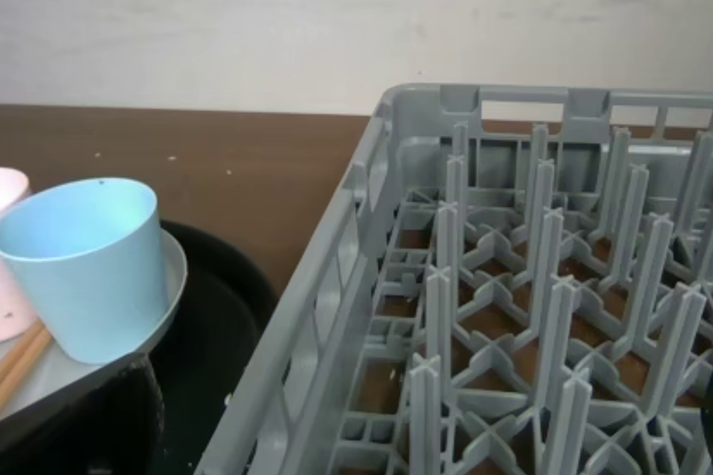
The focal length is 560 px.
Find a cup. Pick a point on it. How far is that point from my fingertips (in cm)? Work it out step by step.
Where the fingertips would meet: at (422, 385), depth ~ 9.5 cm
Cup: at (88, 227), depth ~ 30.6 cm
Forward = object depth - fingertip depth = 30.6 - 9.5 = 21.1 cm
Right of the fingertips ~ -18.4 cm
Down from the fingertips ~ -0.9 cm
Distance = sqrt(forward**2 + right**2 + down**2) = sqrt(21.1**2 + (-18.4)**2 + (-0.9)**2) = 28.0 cm
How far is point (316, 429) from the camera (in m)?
0.230
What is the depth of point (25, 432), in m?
0.065
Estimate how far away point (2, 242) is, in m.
0.276
